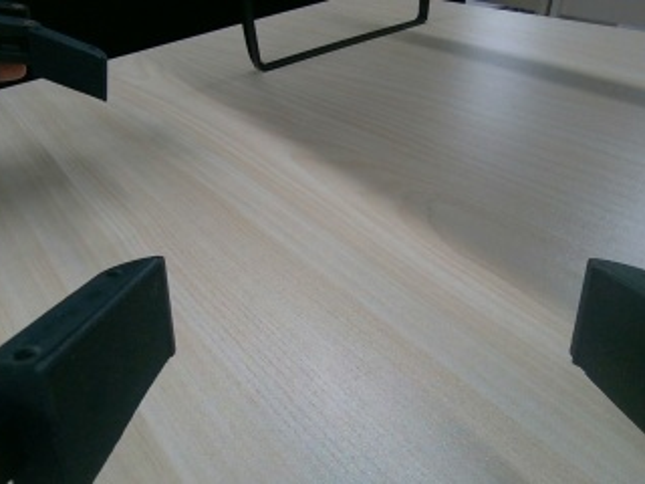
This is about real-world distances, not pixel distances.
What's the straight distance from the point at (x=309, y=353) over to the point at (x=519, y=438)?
8.3cm
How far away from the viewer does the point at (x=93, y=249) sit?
24.6cm
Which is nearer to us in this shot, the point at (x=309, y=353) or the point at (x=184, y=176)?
the point at (x=309, y=353)
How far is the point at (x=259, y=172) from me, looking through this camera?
29.4cm
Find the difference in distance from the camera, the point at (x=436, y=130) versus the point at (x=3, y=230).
5.1cm
